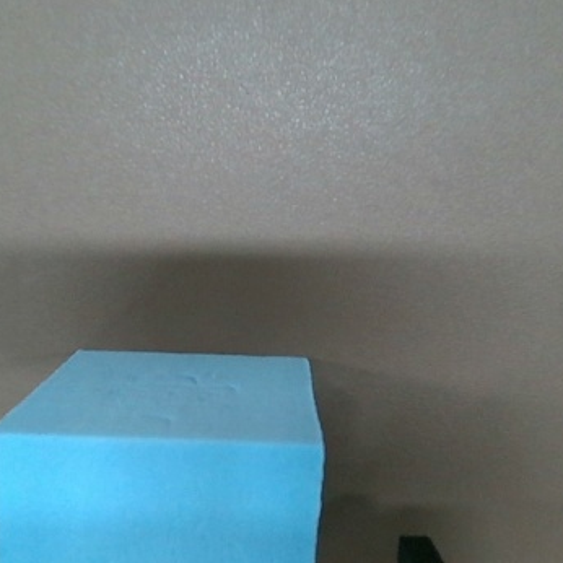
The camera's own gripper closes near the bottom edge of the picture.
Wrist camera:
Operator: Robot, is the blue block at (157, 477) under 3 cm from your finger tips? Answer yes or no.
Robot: no
